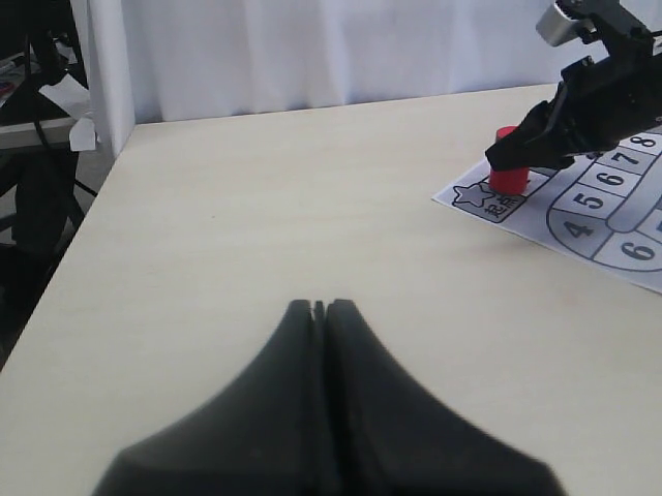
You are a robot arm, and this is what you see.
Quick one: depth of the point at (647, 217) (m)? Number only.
0.420

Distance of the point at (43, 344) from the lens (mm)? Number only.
383

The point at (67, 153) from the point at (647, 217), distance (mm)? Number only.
749

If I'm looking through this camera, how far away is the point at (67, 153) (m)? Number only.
0.773

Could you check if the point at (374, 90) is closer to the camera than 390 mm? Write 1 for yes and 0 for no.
0

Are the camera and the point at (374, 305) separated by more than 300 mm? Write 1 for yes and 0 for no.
1

